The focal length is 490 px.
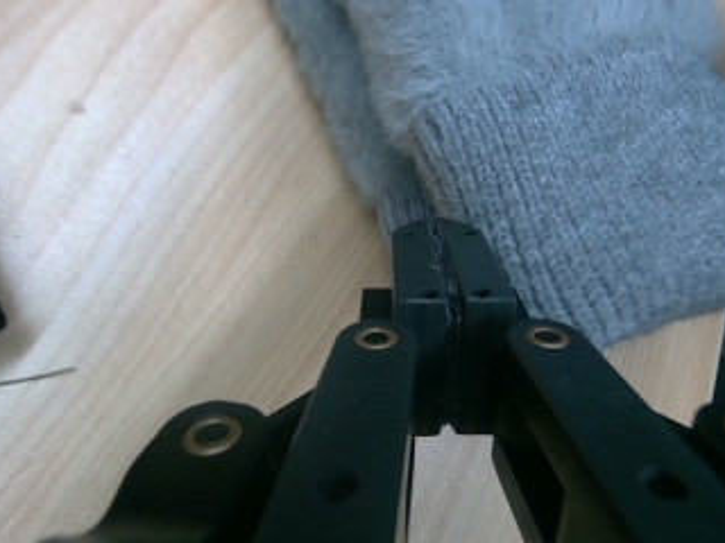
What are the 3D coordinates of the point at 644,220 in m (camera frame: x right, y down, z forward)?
(0.070, -0.013, 0.116)

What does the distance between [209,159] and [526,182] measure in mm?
95

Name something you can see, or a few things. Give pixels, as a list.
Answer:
- mitten [599, 170]

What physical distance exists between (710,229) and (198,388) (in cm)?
13.5

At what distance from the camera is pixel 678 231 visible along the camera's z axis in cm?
11.4

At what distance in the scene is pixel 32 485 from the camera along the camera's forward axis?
0.382 ft

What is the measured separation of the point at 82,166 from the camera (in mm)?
141

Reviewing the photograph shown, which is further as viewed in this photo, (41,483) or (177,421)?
(41,483)

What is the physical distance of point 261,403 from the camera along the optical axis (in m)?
0.13

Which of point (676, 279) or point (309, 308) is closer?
point (676, 279)

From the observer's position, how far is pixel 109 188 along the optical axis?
0.464 feet

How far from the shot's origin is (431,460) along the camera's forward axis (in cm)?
14.1

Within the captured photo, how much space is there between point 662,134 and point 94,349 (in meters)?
0.15

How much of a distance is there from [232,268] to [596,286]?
97mm

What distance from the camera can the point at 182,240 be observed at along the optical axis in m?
0.14

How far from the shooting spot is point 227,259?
0.472ft

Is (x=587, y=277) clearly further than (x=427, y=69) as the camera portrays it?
No

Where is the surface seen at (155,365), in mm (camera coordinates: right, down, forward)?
(-53, 24, 130)
